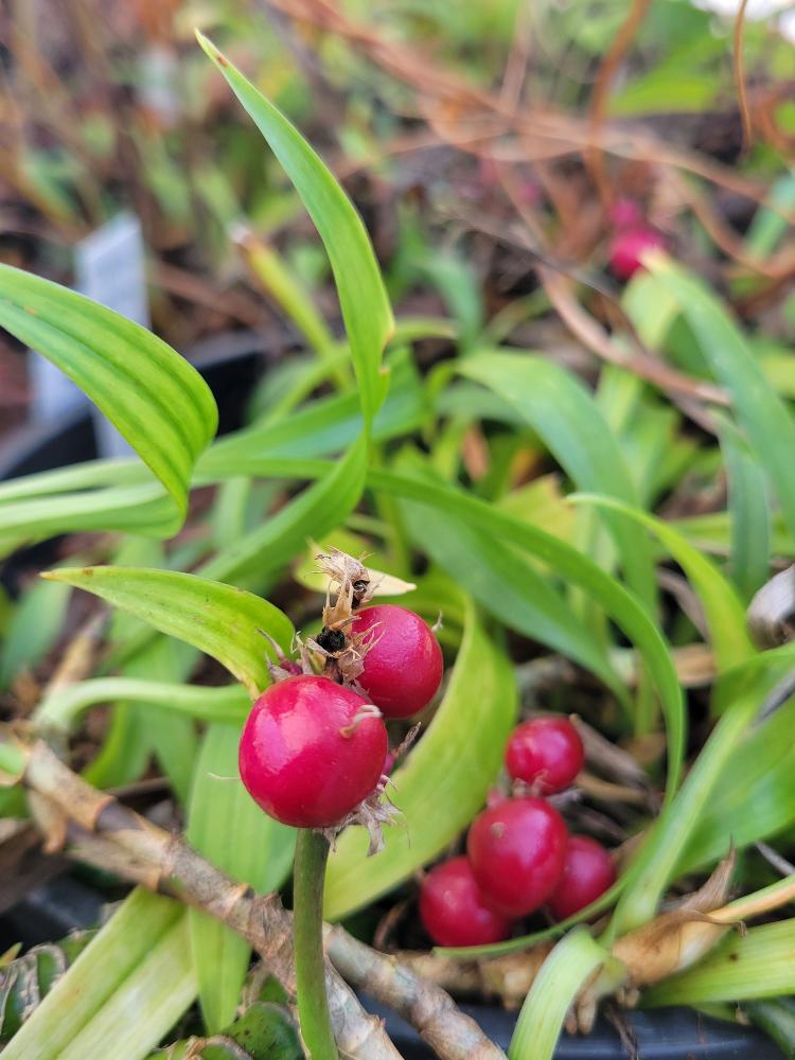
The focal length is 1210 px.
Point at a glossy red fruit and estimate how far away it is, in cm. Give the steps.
Pixel: (311, 752)
Edges: (306, 827), (315, 676)
Apparent size = √((315 − 306)² + (827 − 676)²) = 151 px
Real size ≈ 1.2 cm
Depth = focal length × real size / apparent size = 1210 × 1.2 / 151 = 9.6 cm
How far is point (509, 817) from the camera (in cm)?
14.1
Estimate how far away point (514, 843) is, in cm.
13.8
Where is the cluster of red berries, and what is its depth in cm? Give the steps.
Pixel: (338, 710)
Edges: (277, 818), (398, 608)
Apparent size = √((398 − 277)² + (818 − 608)²) = 242 px
Real size ≈ 1.9 cm
Depth = focal length × real size / apparent size = 1210 × 1.9 / 242 = 9.5 cm
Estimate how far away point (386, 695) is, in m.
0.102
